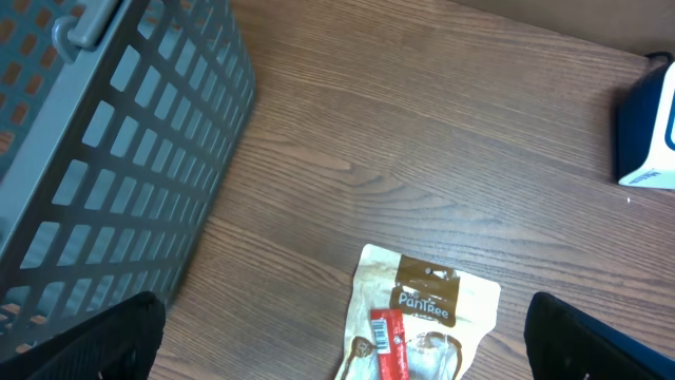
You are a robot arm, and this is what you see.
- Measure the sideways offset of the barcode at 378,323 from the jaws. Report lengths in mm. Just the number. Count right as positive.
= 41
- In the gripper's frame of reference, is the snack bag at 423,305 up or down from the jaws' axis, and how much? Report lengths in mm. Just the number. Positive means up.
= -198
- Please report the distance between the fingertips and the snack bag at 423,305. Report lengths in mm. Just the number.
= 297
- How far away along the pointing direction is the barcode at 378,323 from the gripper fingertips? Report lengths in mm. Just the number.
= 192
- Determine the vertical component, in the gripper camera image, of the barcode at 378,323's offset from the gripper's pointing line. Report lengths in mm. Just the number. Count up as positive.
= -212
